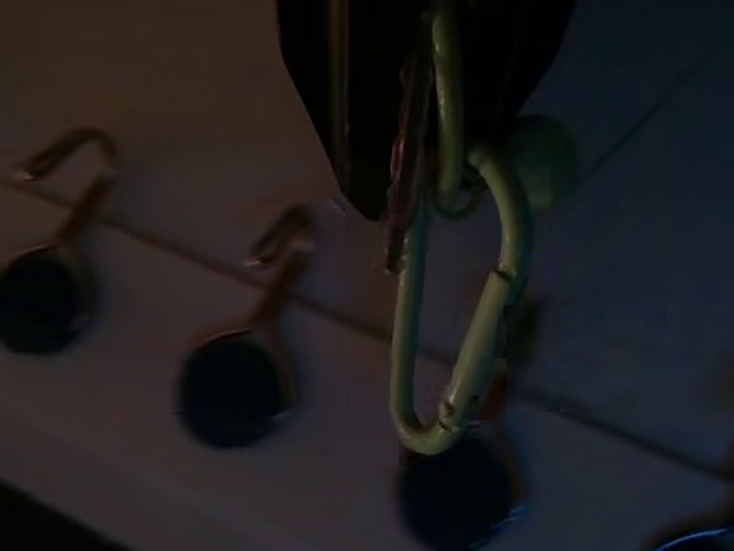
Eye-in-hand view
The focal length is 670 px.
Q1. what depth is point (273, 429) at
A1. 13 cm

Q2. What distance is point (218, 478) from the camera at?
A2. 13 cm

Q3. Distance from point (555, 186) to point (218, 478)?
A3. 9 cm

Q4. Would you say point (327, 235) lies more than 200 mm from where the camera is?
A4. no

